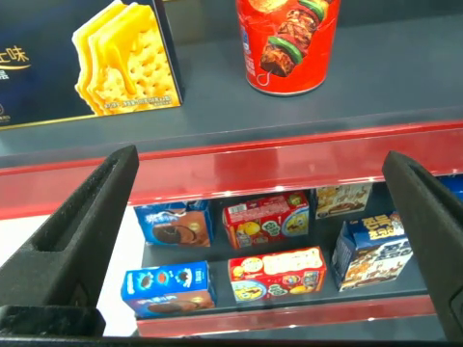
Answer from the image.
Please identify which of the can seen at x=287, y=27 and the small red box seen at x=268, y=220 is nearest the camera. The can.
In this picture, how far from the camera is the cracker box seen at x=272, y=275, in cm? 47.0 centimetres.
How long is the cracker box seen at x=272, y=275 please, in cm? 14.2 centimetres.
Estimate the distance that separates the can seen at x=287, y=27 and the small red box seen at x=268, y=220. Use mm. 370 millimetres.
